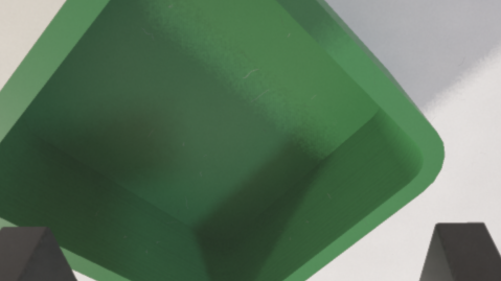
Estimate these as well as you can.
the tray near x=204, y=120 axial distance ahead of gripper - 0.07 m
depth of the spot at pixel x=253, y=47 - 0.14 m
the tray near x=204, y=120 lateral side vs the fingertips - left
